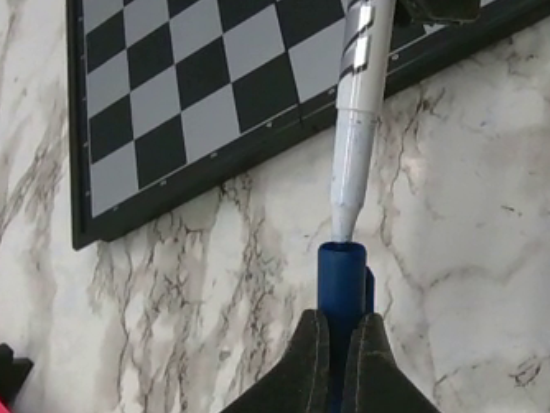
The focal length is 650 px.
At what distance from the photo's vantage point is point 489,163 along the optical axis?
0.916ft

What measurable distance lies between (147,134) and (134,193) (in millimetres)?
37

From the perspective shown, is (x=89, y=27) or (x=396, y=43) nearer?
(x=396, y=43)

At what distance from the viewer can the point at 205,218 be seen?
36.7 centimetres

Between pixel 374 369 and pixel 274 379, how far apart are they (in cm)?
1.7

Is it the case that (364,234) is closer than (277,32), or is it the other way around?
(364,234)

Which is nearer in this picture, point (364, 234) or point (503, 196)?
point (503, 196)

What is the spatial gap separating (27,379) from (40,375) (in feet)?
0.04

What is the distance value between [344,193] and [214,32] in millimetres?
266

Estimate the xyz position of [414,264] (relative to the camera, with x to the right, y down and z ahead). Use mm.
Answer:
(62, 26, 283)

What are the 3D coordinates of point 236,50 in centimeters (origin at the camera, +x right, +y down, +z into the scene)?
(-2.0, -8.6, 36.9)

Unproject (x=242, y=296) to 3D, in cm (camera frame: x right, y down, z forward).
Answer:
(-1.6, 4.6, 33.2)

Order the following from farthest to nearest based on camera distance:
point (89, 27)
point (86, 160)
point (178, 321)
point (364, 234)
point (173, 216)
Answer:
point (89, 27)
point (86, 160)
point (173, 216)
point (178, 321)
point (364, 234)

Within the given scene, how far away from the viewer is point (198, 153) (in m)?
0.36

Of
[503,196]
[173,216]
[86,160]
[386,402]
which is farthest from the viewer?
[86,160]

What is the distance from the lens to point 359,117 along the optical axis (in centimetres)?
13.8

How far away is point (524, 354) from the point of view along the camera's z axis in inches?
9.49

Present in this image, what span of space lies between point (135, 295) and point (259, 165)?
0.10 metres

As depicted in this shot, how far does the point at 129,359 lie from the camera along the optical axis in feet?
1.19

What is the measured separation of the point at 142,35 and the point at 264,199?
5.86 inches

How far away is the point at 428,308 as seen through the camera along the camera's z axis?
0.27 meters

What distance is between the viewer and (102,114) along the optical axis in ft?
1.37

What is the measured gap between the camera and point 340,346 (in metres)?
0.12
